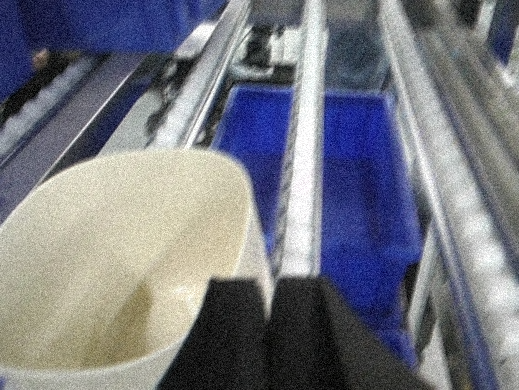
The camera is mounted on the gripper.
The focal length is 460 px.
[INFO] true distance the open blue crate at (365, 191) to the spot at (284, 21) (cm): 40.8
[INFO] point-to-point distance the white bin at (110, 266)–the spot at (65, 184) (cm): 6.4
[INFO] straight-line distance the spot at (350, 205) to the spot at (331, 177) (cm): 11.0
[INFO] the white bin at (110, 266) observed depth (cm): 29.6
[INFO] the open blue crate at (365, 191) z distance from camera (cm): 102.7
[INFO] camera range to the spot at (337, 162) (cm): 112.2
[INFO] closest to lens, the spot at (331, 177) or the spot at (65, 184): spot at (65, 184)
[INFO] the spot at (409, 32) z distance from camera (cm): 76.9
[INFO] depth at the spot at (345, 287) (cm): 74.2
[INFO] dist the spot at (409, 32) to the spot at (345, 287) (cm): 43.7
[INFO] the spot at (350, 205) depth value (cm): 98.9
